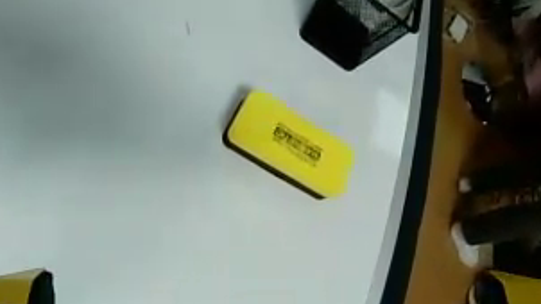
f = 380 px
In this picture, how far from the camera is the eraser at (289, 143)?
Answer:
The camera is 30.6 centimeters from the eraser at (289, 143).
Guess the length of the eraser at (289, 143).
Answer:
11.3 centimeters end to end.
